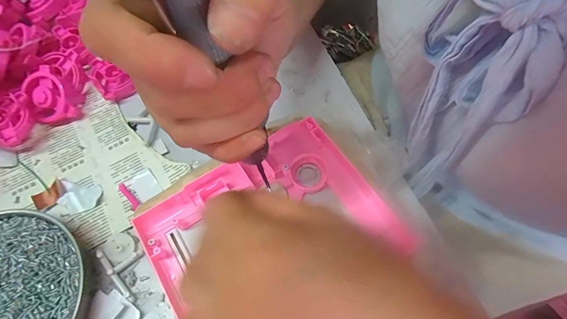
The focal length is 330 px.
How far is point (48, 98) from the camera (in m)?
0.305
